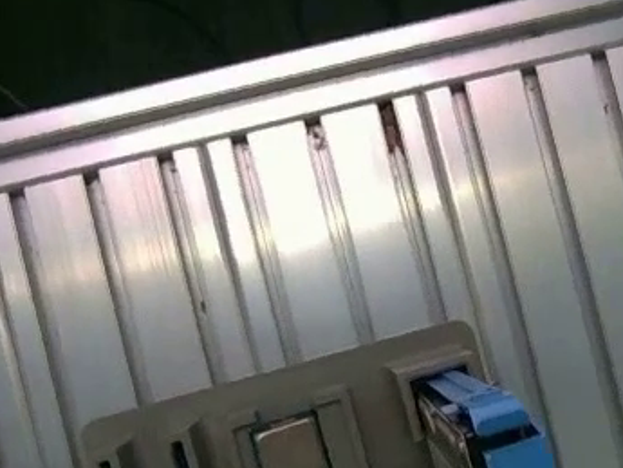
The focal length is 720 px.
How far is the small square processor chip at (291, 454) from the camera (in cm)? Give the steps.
True span ≈ 3.2 cm
Edge pixels: (260, 464), (322, 446)
Apparent span = sqrt((322 - 260)^2 + (464 - 446)^2) = 65 px
Distance = focal length * true span / apparent span = 720 * 3.2 / 65 = 35.4 cm
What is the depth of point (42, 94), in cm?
119.9
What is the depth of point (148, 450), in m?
0.361
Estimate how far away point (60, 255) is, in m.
0.375
